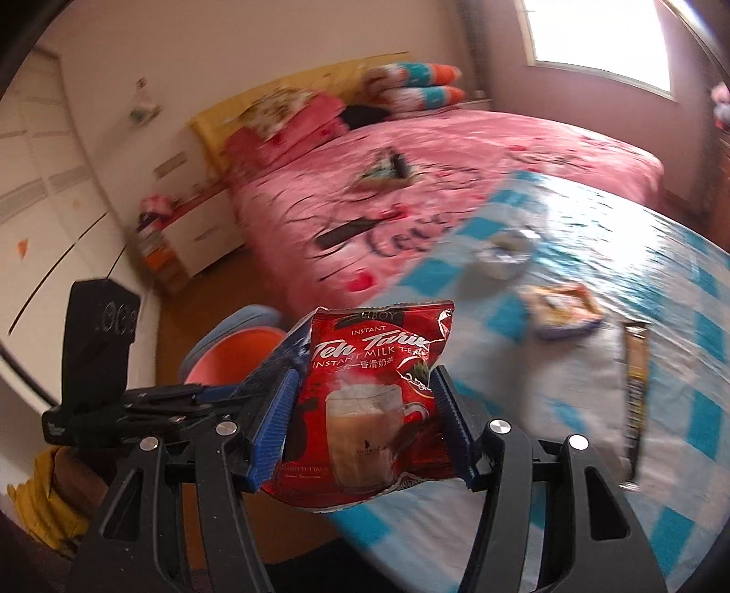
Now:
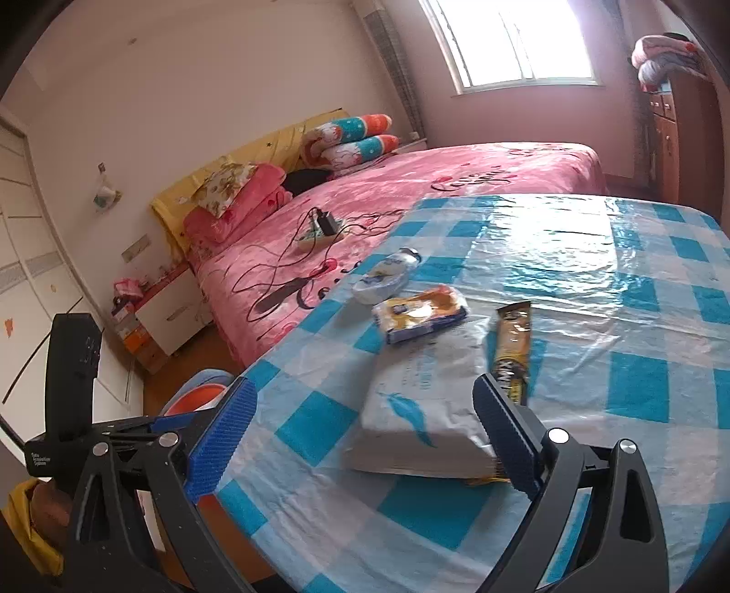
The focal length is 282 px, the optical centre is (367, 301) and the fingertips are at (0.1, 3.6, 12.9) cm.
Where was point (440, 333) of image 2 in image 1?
[585, 337]
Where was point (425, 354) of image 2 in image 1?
[574, 357]
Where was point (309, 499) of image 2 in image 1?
[447, 505]
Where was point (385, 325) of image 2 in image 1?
[541, 318]
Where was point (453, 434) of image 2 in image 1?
[609, 447]
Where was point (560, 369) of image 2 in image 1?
[664, 394]
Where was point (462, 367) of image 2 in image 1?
[609, 379]
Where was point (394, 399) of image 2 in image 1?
[557, 404]
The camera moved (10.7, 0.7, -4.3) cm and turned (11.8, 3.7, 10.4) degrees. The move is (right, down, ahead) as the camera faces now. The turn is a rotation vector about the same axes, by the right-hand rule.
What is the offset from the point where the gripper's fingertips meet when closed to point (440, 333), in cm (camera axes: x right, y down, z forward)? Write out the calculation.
In image 1: (585, 337)
Lens distortion: too large to triangulate
Depth ~ 21.6 cm
Right of the camera ~ 5.8 cm
Down from the camera ~ 2.5 cm
From the fingertips = (right, down, depth) - fingertips = (5.8, 2.5, 21.6) - (0.1, 3.6, 12.9) = (5.7, -1.1, 8.7) cm
Between the fingers? no
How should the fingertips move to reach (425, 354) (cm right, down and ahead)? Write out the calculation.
In image 1: (574, 357)
Lens distortion: too large to triangulate
Depth ~ 20.4 cm
Right of the camera = (x - centre x) * depth / focal length = (425 - 367) * 20.4 / 282 = 4.2 cm
Down from the camera = (y - centre y) * depth / focal length = (354 - 301) * 20.4 / 282 = 3.8 cm
From the fingertips = (right, down, depth) - fingertips = (4.2, 3.8, 20.4) - (0.1, 3.6, 12.9) = (4.1, 0.2, 7.5) cm
Between the fingers? no
